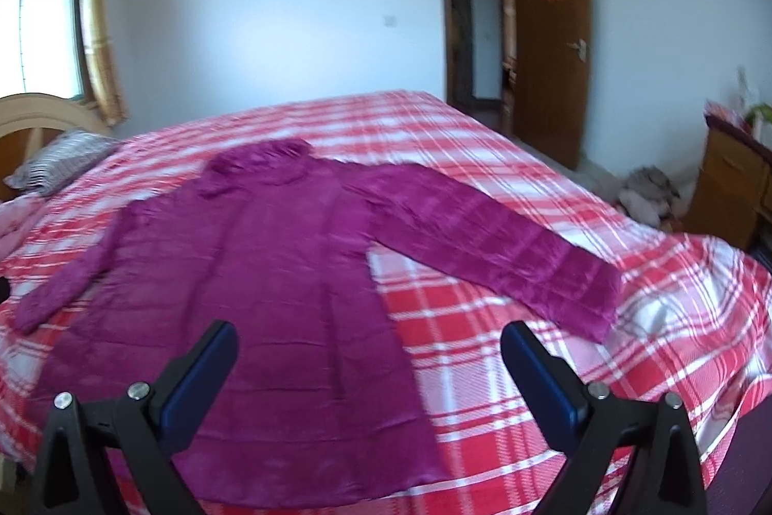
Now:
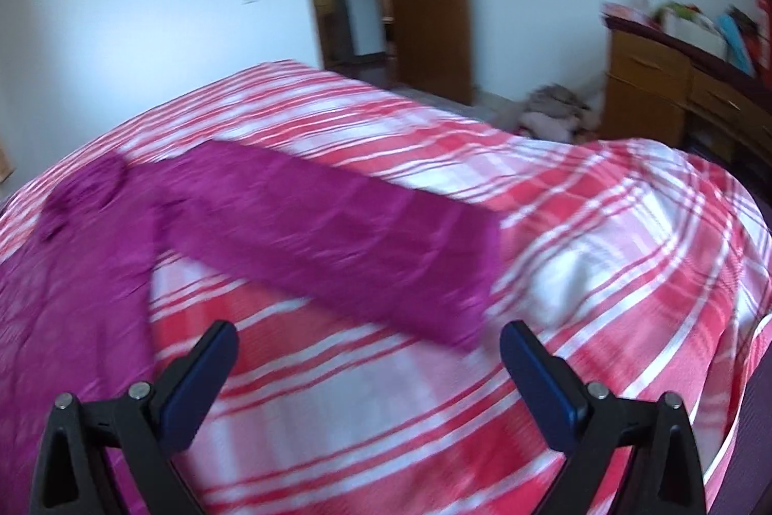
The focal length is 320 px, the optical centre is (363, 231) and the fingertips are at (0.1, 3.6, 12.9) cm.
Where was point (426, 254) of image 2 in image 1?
[582, 285]
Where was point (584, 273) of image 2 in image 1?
[664, 314]
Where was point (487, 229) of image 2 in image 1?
[615, 278]
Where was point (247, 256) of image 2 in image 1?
[458, 262]
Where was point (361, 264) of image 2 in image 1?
[544, 284]
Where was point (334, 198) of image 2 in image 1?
[521, 236]
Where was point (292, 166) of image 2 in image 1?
[489, 205]
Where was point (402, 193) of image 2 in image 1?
[565, 245]
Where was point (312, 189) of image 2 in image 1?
[506, 227]
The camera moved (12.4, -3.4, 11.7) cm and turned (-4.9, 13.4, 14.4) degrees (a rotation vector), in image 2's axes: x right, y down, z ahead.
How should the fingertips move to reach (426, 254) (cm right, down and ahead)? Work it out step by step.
In image 1: (582, 285)
Lens distortion: too large to triangulate
Depth by eye: about 21.5 cm
Right of the camera = (x - centre x) * depth / focal length = (426 - 363) * 21.5 / 320 = 4.2 cm
Down from the camera = (y - centre y) * depth / focal length = (254 - 231) * 21.5 / 320 = 1.5 cm
From the fingertips = (right, down, depth) - fingertips = (4.2, 1.5, 21.5) - (0.1, 3.6, 12.9) = (4.1, -2.1, 8.6) cm
Is that point where the fingertips would close? no
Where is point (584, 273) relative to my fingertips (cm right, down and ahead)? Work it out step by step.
In image 1: (664, 314)
Lens distortion: too large to triangulate
Depth by eye: about 15.9 cm
Right of the camera: about 13.5 cm
Down from the camera: about 2.6 cm
From the fingertips = (right, down, depth) - fingertips = (13.5, 2.6, 15.9) - (0.1, 3.6, 12.9) = (13.4, -1.0, 3.0) cm
Is that point where the fingertips would close? no
